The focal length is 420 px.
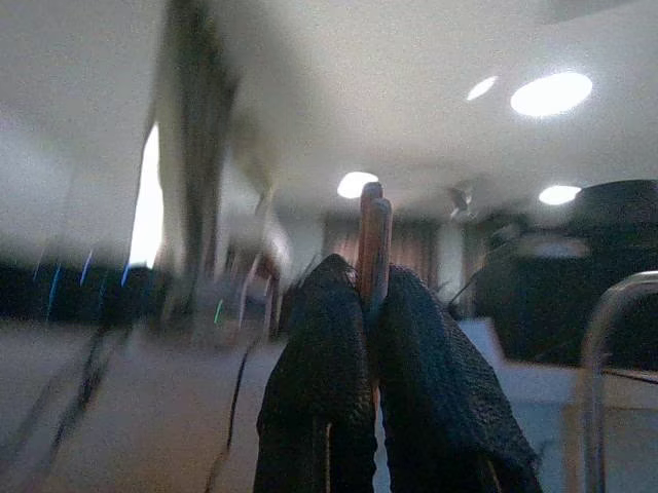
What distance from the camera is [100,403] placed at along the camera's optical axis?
1.558 feet

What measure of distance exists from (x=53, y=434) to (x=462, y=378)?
0.564 metres

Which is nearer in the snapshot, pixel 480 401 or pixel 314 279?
pixel 480 401

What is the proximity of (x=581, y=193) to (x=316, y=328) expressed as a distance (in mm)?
877

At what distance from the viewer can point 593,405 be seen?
421mm

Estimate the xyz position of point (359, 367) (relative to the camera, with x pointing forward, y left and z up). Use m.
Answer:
(0.064, -0.004, -0.019)

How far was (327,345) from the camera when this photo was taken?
0.067 meters

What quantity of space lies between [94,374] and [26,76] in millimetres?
700

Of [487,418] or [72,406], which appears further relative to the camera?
[72,406]

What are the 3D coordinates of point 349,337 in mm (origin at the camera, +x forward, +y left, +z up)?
(68, -3, -15)

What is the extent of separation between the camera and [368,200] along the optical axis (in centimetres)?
8.7

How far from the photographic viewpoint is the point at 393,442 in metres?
0.064

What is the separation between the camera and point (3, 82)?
0.787 m

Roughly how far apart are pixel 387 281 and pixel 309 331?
0.82 inches

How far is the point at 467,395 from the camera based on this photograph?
60 mm

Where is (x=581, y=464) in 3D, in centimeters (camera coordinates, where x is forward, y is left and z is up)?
(42.6, -26.0, -22.7)

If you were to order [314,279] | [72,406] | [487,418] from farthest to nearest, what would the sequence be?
[72,406] > [314,279] > [487,418]

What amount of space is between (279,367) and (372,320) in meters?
0.021

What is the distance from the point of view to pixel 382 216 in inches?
3.37

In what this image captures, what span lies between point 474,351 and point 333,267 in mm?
33

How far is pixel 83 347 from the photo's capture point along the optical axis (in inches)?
18.97

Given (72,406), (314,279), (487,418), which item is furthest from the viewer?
(72,406)
